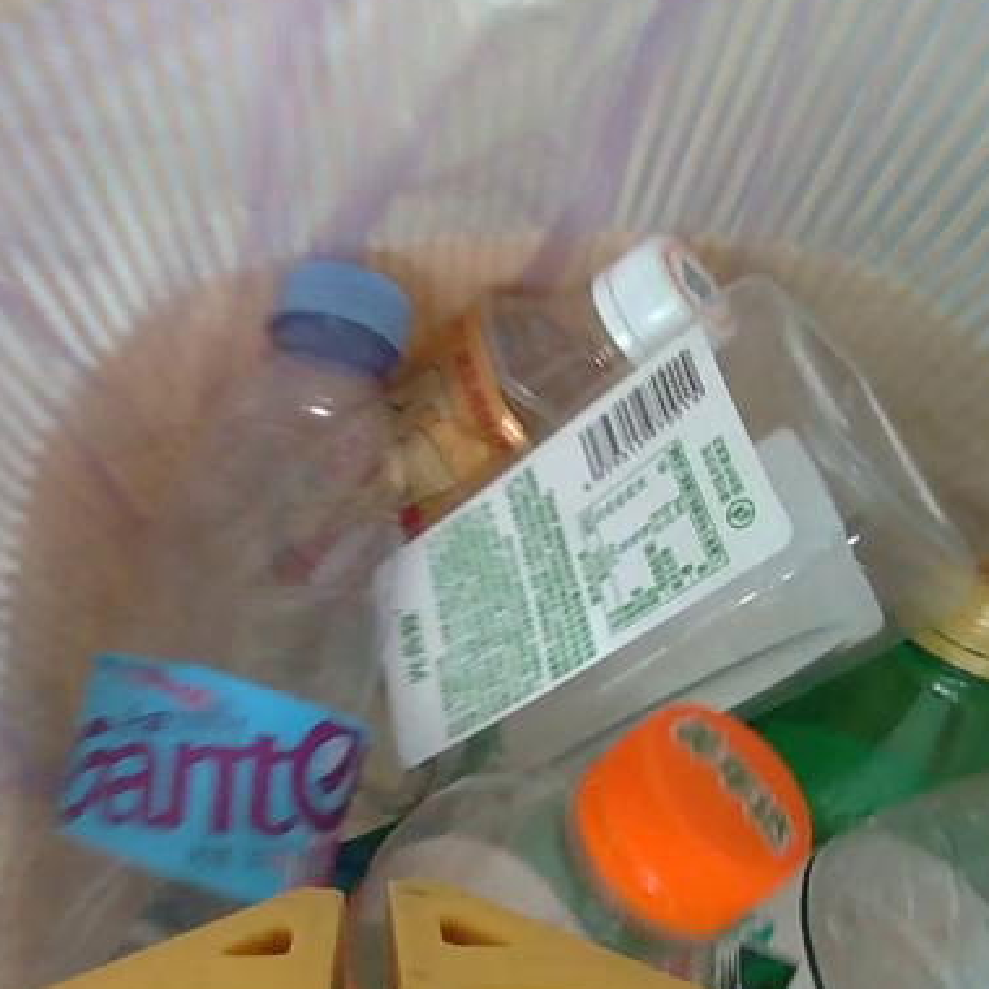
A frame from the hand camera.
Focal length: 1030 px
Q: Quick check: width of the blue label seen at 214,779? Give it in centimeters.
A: 3.7 cm
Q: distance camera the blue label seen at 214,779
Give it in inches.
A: 7.3 in
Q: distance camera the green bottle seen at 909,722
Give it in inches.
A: 8.3 in
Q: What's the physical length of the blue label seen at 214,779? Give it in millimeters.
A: 52 mm
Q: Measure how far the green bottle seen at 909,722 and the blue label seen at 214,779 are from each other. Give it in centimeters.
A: 14.2 cm
